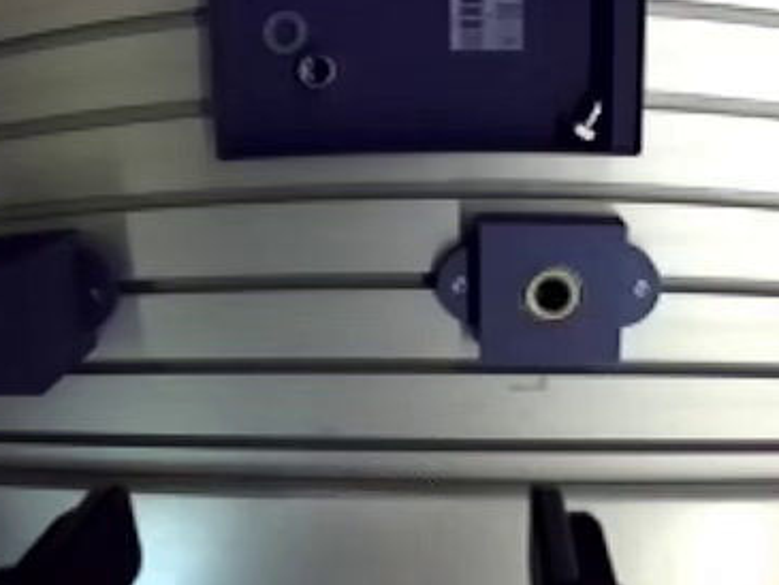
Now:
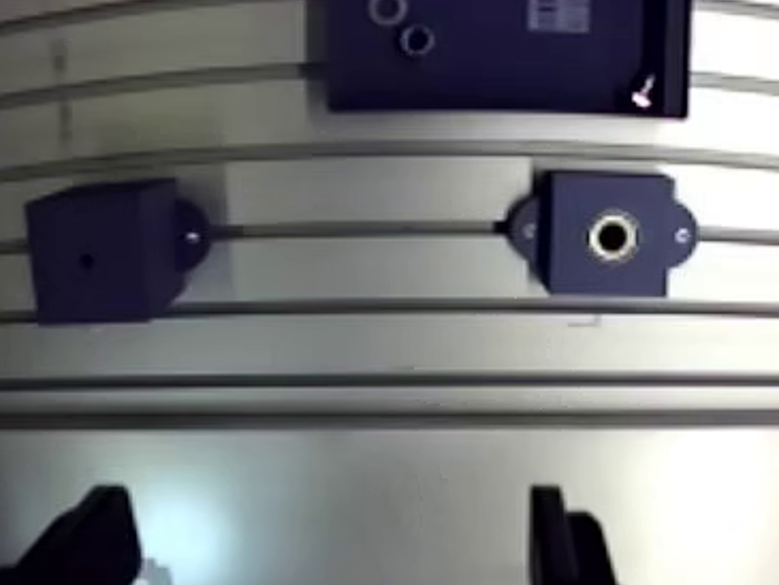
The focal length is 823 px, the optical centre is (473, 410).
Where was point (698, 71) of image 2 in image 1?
[664, 92]
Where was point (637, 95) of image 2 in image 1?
[580, 125]
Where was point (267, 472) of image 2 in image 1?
[193, 535]
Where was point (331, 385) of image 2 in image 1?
[254, 447]
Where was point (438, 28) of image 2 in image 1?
[341, 56]
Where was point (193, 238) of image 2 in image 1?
[95, 294]
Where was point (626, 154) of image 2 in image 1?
[573, 193]
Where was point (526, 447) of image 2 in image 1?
[469, 518]
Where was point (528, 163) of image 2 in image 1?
[456, 206]
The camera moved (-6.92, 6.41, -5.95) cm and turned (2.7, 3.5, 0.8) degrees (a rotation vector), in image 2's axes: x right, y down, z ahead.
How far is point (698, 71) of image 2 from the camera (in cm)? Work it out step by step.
Match in image 1: (664, 92)
Lens distortion: too large to triangulate
Estimated depth ≈ 46.4 cm
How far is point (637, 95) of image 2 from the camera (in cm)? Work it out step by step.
Match in image 1: (580, 125)
Lens distortion: too large to triangulate
Estimated depth ≈ 44.9 cm
